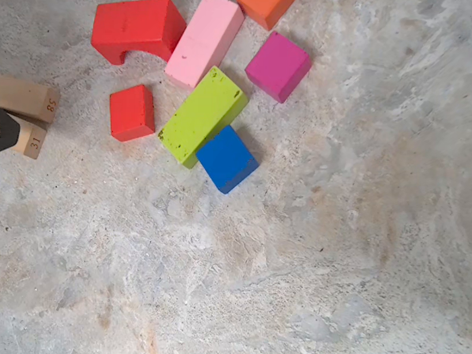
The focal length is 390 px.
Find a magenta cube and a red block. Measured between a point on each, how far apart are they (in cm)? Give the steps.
Magenta cube: at (279, 64), depth ≈ 24.8 cm
Red block: at (133, 25), depth ≈ 27.8 cm
Difference in the image plane ≈ 10.6 cm
Depth difference = 27.8 - 24.8 = 3.0 cm
Straight-line distance = √(difference in the image plane² + depth difference²) = √(10.6² + 3.0²) = 11.0 cm
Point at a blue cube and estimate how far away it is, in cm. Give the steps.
Location: (226, 158)
Edge pixels: (211, 140), (242, 180)
Span in the image = √((242 - 211)² + (180 - 140)²) = 51 px
Real span ≈ 3.2 cm
Depth = focal length · real span / span in the image = 390 · 3.2 / 51 = 24.5 cm
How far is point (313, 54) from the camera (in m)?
0.256
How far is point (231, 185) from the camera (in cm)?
25.7
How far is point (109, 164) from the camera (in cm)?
30.3
